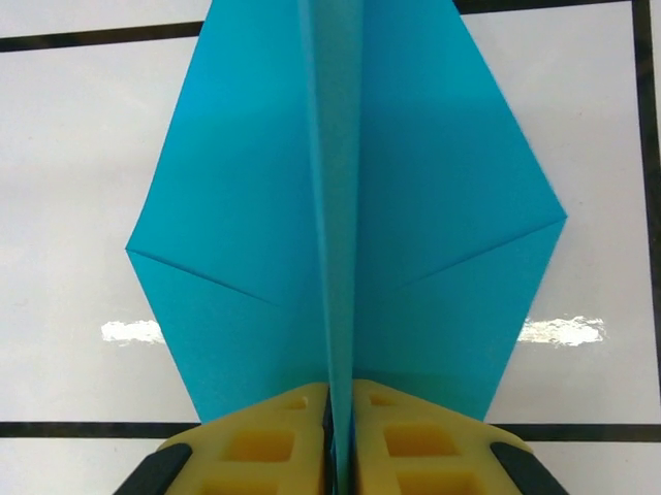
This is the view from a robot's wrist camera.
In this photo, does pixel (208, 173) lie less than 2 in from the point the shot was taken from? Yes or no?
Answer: No
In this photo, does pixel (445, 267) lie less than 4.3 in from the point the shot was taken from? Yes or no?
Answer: Yes
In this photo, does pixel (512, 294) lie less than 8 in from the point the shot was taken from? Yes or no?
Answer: Yes
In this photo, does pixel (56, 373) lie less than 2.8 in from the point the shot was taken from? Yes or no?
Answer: No
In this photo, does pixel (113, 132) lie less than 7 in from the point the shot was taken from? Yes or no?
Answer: Yes
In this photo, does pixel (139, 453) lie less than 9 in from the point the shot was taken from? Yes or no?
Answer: Yes
